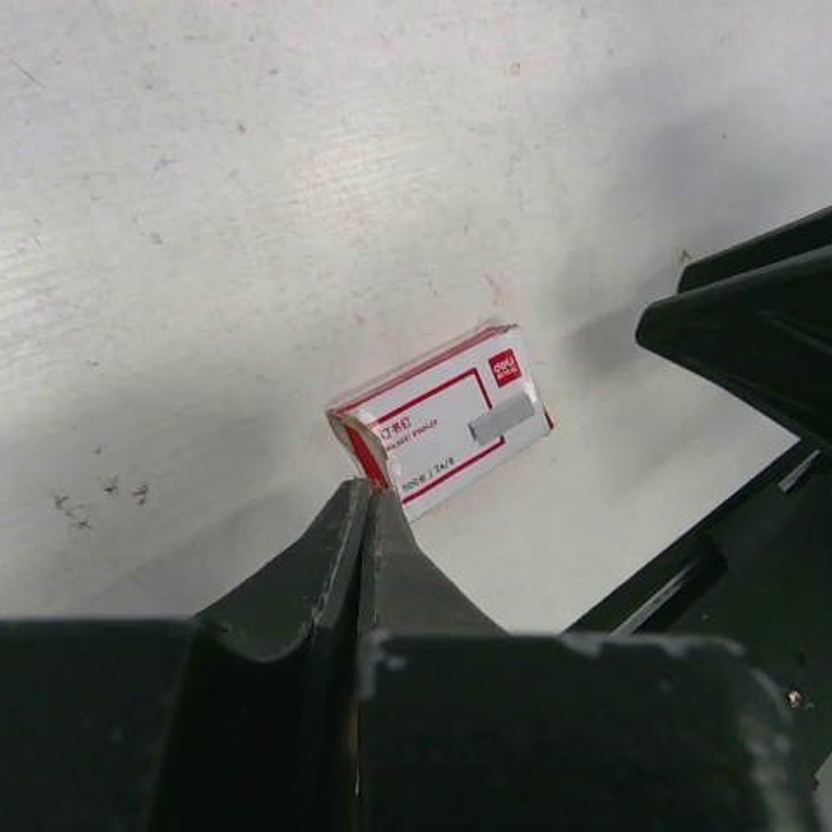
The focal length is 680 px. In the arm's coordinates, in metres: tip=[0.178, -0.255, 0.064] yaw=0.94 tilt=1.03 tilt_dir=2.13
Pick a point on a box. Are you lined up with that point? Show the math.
Box: at (435, 423)
Spot straight below the gripper: (281, 488)
Gap right in the image ≈ 0.044 m
Gap up in the image ≈ 0.019 m
Image right, in the arm's axes = (cos(yaw), sin(yaw)) = (cos(0.94), sin(0.94)) = (0.590, 0.808)
Image up, in the arm's axes = (-sin(yaw), cos(yaw)) = (-0.808, 0.590)
Move = gap right · image right + gap up · image up = 0.044 · (0.590, 0.808) + 0.019 · (-0.808, 0.590) = (0.011, 0.047) m
New position = tip + move = (0.178, -0.255) + (0.011, 0.047) = (0.189, -0.208) m
Length of the move = √(0.011² + 0.047²) = 0.048 m
Lined up (within 0.02 m)? 0.048 ≥ 0.02, so no
